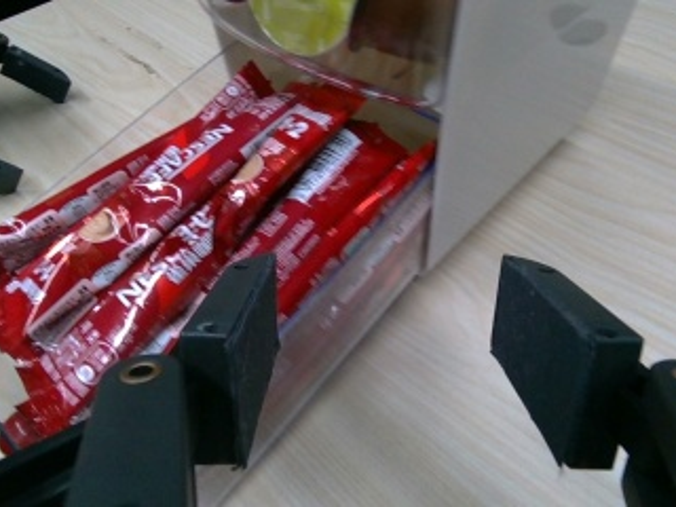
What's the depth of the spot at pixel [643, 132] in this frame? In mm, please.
approximately 279 millimeters

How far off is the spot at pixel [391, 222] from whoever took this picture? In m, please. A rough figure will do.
approximately 0.16 meters

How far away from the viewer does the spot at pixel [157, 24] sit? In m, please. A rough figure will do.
approximately 0.41 meters

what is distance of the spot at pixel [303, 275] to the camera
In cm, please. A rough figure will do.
approximately 14 centimeters

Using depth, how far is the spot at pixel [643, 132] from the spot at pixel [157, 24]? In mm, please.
approximately 399 millimeters

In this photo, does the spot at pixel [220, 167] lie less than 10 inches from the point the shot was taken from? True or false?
true

